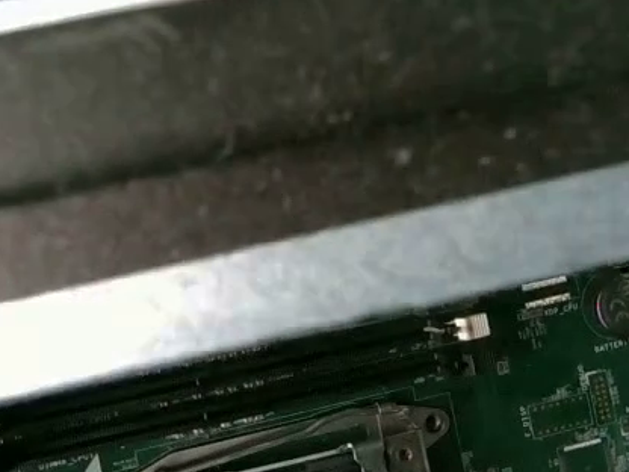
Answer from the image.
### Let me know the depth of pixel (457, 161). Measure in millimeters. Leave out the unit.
33

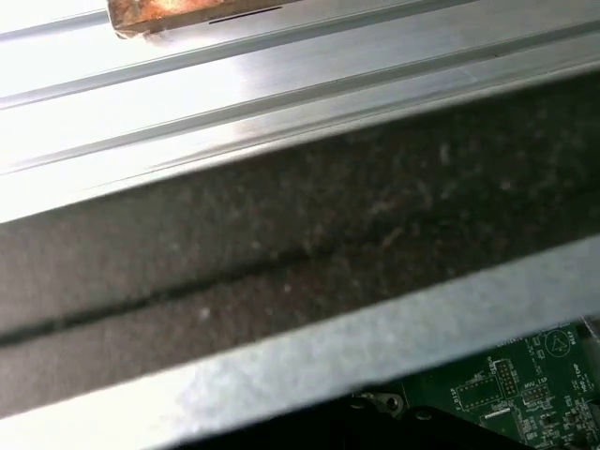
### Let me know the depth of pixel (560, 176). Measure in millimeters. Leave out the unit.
28

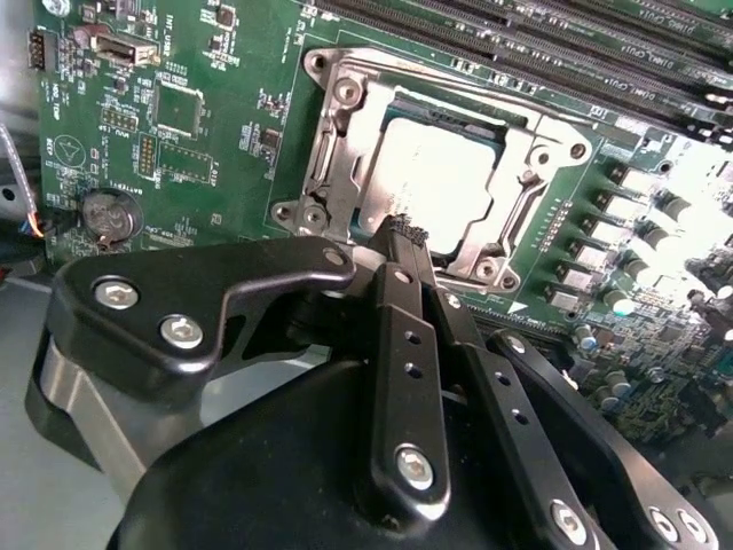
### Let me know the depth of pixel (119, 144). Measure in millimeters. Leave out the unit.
170

